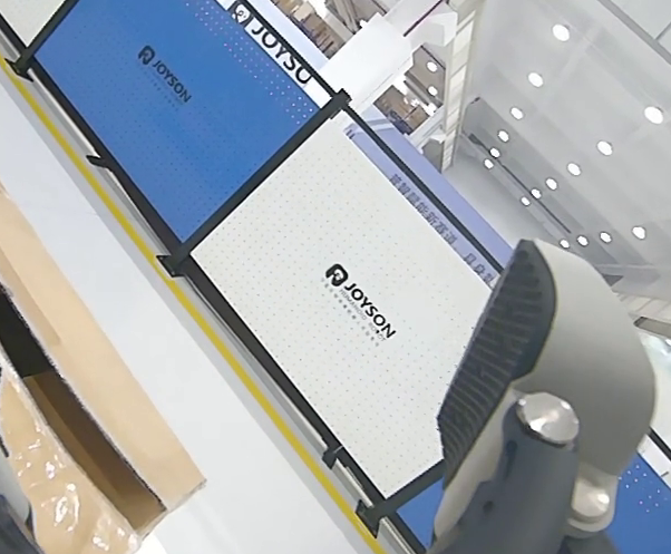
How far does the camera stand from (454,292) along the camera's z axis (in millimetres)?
2422

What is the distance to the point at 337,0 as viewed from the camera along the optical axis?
6759 mm

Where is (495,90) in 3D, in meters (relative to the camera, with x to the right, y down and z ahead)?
(2.162, -2.466, 7.534)

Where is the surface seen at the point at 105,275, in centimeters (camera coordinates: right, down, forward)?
(-89.1, 2.7, 198.4)

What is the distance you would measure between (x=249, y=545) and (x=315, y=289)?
3.683ft

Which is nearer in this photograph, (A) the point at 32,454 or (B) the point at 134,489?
(A) the point at 32,454

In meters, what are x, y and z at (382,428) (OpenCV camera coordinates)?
(0.185, 0.689, 2.496)

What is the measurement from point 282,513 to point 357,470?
0.647m

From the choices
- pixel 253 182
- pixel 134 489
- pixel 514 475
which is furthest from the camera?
pixel 253 182

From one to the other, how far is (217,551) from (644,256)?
787.8 centimetres

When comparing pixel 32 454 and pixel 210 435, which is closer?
pixel 32 454

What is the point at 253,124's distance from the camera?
2.495 m

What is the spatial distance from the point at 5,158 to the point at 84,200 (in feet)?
1.267

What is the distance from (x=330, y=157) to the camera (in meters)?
2.480

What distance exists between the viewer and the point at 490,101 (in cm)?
757.8

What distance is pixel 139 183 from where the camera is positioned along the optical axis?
258.0 centimetres

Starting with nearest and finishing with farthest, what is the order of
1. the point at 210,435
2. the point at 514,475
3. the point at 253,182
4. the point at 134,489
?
1. the point at 514,475
2. the point at 134,489
3. the point at 210,435
4. the point at 253,182

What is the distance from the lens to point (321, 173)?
97.97 inches

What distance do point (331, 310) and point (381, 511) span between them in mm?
888

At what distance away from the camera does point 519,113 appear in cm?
755.9

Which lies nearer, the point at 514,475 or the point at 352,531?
the point at 514,475

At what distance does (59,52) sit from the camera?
100.67 inches

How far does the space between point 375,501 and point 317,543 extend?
56.8cm
